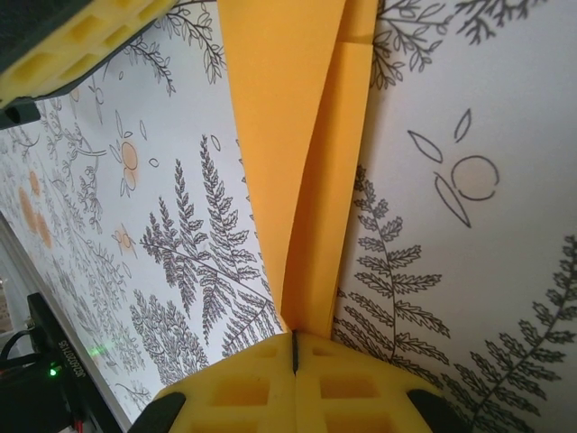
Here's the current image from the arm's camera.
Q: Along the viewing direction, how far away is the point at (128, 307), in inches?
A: 7.2
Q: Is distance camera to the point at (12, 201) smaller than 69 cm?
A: yes
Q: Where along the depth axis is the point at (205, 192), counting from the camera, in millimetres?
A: 109
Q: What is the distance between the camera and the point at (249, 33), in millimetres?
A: 78
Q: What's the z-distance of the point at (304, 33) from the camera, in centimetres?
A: 6.9
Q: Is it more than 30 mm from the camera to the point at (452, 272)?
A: yes
